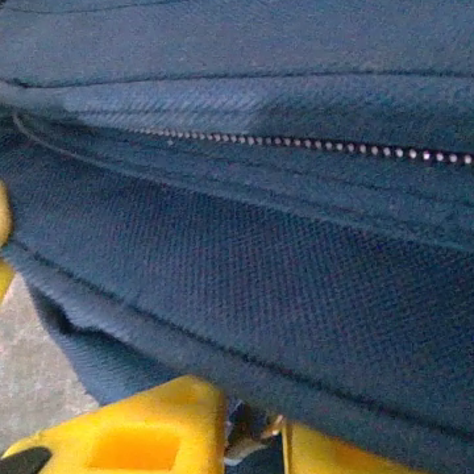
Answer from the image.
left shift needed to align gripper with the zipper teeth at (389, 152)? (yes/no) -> no
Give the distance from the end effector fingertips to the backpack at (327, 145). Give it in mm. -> 49 mm
